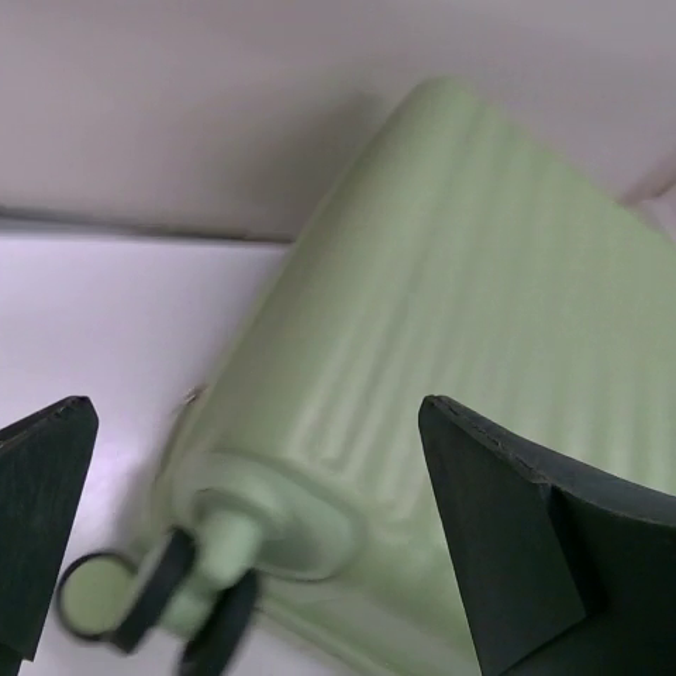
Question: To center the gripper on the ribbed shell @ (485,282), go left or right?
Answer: Right

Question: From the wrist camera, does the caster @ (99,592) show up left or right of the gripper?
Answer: Left

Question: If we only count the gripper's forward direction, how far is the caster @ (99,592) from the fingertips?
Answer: 2 centimetres

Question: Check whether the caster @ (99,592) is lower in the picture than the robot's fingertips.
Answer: Yes

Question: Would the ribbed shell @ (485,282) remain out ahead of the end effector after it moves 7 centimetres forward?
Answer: Yes

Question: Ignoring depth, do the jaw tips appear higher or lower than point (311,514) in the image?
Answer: Higher

